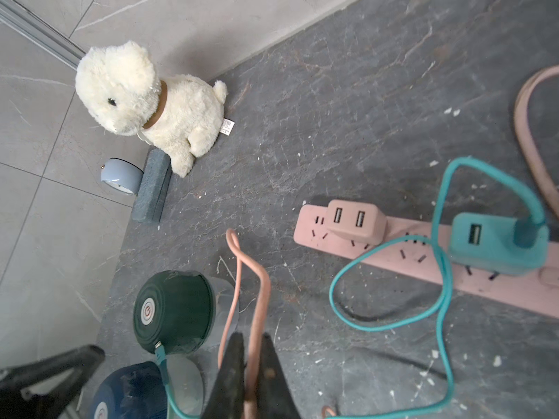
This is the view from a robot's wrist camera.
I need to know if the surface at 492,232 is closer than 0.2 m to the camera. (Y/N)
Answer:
Y
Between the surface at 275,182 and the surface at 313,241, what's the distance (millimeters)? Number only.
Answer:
118
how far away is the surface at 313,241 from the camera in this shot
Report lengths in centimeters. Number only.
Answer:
26.0
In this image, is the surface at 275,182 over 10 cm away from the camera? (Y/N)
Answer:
Y
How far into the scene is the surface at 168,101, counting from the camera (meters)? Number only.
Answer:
0.368
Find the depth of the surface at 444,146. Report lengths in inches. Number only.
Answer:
9.8
